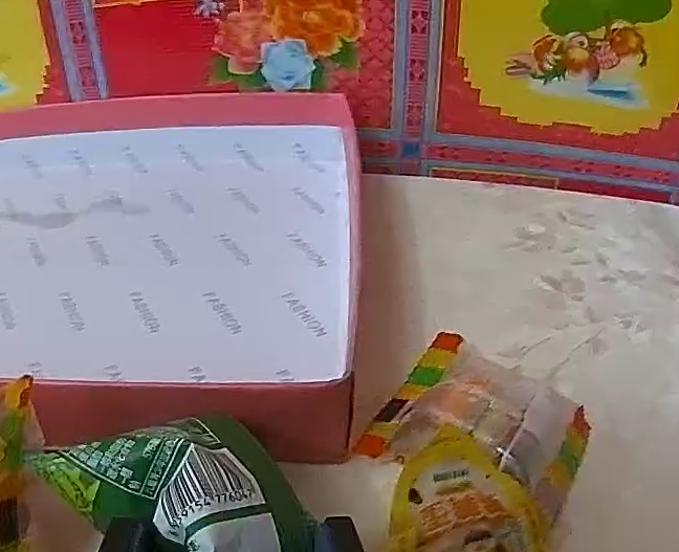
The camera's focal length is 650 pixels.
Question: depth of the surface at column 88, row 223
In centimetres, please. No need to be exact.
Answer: 25

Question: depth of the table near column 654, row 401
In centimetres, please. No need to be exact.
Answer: 18

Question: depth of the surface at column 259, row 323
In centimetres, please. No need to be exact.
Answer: 20

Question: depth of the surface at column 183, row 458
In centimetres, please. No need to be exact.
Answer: 11

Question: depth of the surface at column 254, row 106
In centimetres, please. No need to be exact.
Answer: 28

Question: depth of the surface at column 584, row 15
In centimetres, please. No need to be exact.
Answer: 25

